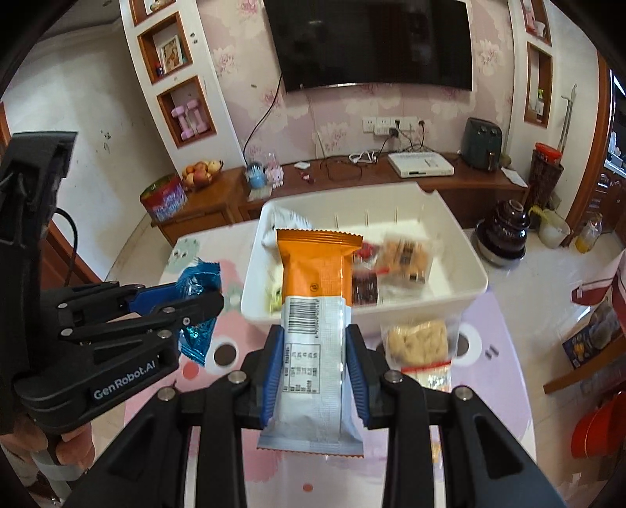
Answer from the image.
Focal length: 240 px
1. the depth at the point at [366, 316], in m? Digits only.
0.26
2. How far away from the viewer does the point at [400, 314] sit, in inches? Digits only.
10
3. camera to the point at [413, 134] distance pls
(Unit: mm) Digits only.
1188
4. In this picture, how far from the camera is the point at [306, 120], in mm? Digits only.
1160
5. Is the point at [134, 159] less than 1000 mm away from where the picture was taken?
Nope.
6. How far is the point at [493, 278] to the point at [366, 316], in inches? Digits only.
47
